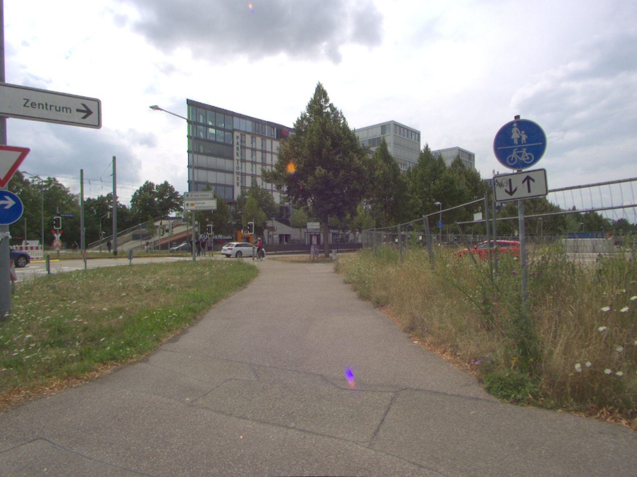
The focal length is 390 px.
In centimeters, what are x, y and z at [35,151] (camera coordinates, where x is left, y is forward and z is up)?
(534, 735, 158)

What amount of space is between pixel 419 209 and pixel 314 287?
36.4 metres

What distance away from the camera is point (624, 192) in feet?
13.0

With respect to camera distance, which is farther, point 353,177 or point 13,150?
point 353,177

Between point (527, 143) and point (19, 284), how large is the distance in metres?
12.1

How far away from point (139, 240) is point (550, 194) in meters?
80.4

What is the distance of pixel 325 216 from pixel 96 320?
96.1 feet

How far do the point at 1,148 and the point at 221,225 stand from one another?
62386mm

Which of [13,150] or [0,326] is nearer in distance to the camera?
[0,326]

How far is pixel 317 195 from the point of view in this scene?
106ft

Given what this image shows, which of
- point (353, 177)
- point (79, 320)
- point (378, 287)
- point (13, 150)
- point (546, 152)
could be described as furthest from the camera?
point (353, 177)

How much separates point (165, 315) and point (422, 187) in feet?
144

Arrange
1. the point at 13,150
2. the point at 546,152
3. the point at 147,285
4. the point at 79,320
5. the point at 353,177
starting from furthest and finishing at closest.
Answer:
1. the point at 353,177
2. the point at 147,285
3. the point at 13,150
4. the point at 79,320
5. the point at 546,152

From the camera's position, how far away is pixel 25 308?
7.53 metres

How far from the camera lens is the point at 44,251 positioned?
2713 cm

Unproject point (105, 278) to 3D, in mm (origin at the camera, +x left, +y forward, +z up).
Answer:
(7628, 13915, -1362)

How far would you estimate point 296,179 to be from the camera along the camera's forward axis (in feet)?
103

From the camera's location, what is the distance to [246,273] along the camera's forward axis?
56.2 feet

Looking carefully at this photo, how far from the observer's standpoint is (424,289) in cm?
737

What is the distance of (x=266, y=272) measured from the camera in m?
19.1

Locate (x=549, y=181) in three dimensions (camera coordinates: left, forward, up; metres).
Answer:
(-2.79, 4.75, 0.66)

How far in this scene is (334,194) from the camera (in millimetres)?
31496

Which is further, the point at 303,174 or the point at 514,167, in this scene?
the point at 303,174
